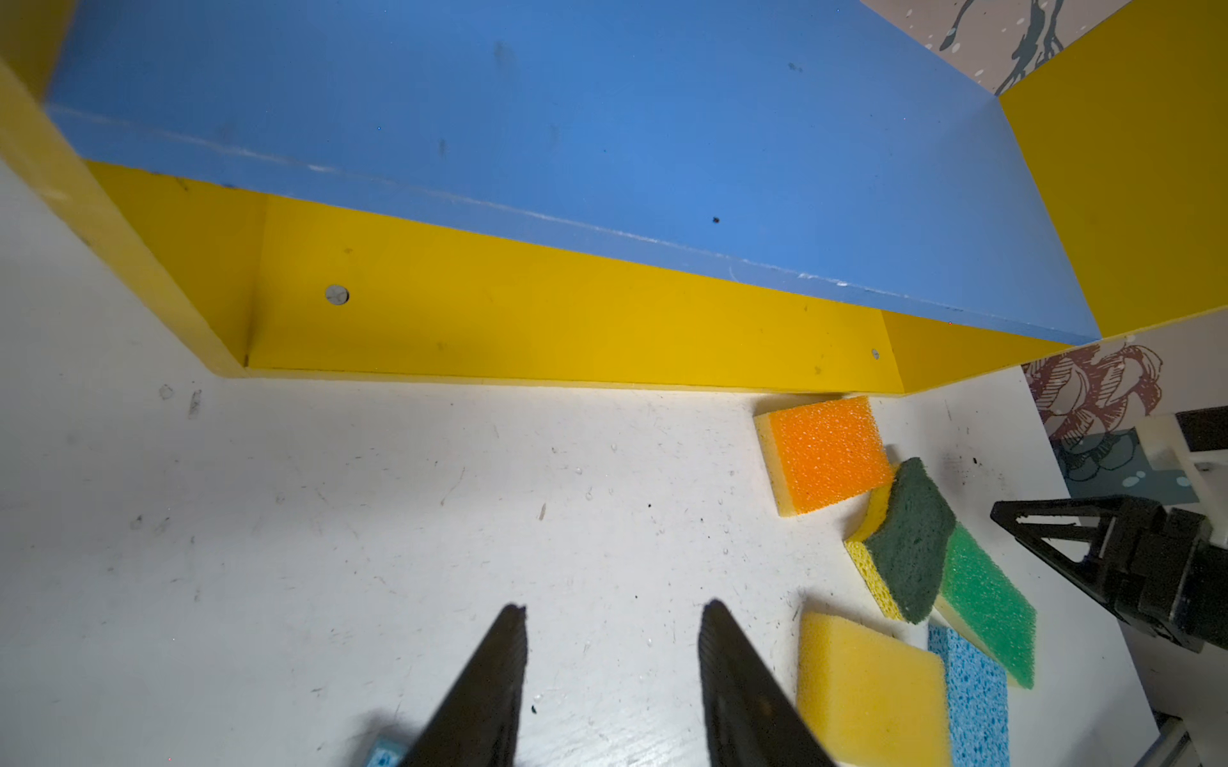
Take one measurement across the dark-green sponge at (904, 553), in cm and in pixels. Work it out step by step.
Physical size ≈ 10.7 cm
Edge pixels: (893, 598), (925, 471)
Size in the image = √((925 − 893)² + (598 − 471)²) = 131 px
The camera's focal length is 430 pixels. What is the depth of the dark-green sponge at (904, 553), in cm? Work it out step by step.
Depth = focal length × physical size / size in the image = 430 × 10.7 / 131 = 35.1 cm
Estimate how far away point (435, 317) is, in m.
0.226
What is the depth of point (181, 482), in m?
0.172
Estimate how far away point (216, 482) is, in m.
0.177
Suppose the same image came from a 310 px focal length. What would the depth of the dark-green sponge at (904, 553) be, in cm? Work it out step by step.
Depth = focal length × physical size / size in the image = 310 × 10.7 / 131 = 25.3 cm
